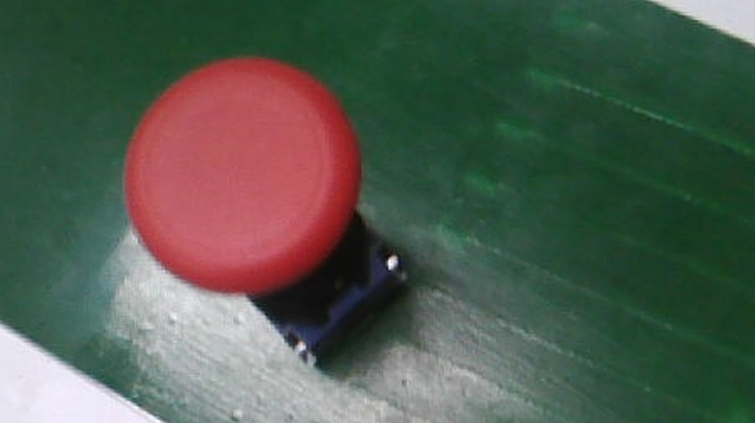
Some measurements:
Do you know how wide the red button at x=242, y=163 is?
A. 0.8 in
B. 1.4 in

B.

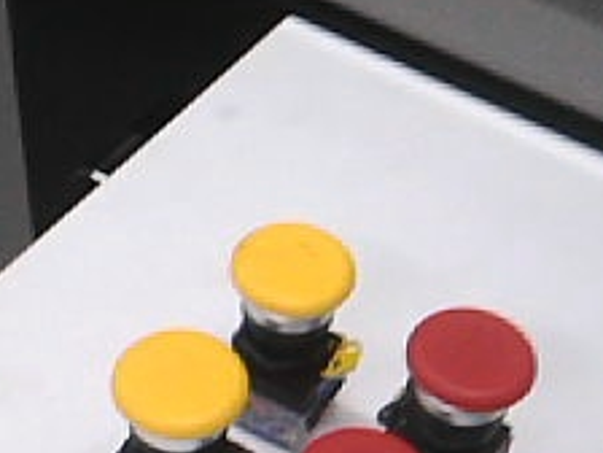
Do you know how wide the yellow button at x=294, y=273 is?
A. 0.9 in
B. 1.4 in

B.

